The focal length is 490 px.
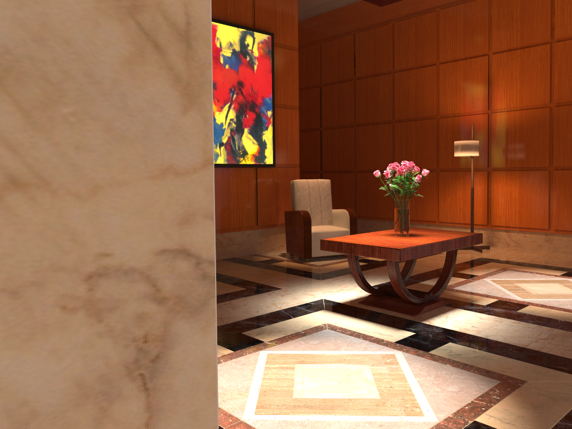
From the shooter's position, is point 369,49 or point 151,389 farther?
point 369,49

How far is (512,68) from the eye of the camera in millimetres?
6609

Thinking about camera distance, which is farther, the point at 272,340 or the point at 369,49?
the point at 369,49

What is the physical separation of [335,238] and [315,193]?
8.34ft

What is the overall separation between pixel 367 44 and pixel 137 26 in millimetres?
8584

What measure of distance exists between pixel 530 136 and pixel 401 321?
4.19 meters

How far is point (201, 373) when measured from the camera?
0.94 feet

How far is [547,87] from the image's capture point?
6.30 meters

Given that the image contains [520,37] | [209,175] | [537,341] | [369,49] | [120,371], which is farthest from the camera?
[369,49]

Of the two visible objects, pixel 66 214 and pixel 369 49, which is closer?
pixel 66 214

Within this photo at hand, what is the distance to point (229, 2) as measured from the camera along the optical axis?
6.03 meters

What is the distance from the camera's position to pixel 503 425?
6.62 feet

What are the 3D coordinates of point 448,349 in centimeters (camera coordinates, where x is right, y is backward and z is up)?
(95, -289, -91)

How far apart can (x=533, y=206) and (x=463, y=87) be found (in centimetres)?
194

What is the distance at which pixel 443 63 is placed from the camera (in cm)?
736

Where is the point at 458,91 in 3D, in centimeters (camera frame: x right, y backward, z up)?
(250, -719, 149)

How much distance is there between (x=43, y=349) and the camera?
227 millimetres

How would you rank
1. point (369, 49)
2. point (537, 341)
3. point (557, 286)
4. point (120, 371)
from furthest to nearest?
point (369, 49) → point (557, 286) → point (537, 341) → point (120, 371)

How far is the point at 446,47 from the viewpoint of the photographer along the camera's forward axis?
731 centimetres

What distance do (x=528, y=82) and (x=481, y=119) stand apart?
0.75m

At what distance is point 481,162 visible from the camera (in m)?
6.97

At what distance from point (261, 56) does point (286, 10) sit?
33.8 inches

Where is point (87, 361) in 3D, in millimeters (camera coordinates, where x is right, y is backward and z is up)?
(-96, -241, -81)
